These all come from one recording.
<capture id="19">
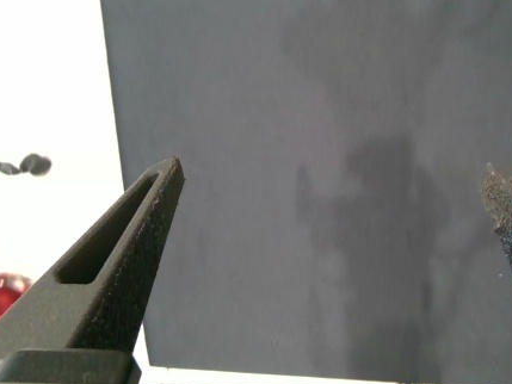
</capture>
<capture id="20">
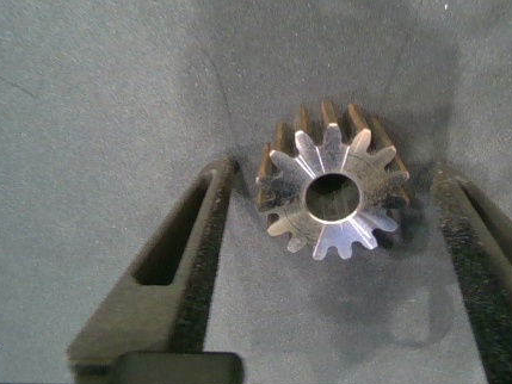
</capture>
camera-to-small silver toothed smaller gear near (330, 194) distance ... 4.7 in
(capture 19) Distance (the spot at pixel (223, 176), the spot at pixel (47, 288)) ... 11.7 in
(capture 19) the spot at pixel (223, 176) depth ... 14.7 in
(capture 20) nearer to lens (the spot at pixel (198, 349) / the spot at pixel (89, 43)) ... The spot at pixel (198, 349)
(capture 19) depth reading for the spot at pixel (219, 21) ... 13.8 in
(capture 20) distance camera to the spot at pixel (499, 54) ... 4.2 in
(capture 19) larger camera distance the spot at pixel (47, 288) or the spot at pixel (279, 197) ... The spot at pixel (279, 197)
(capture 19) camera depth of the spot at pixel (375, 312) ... 13.8 in
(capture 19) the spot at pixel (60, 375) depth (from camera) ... 2.5 in
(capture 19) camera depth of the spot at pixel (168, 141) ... 15.2 in
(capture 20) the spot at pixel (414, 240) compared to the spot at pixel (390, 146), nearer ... The spot at pixel (390, 146)
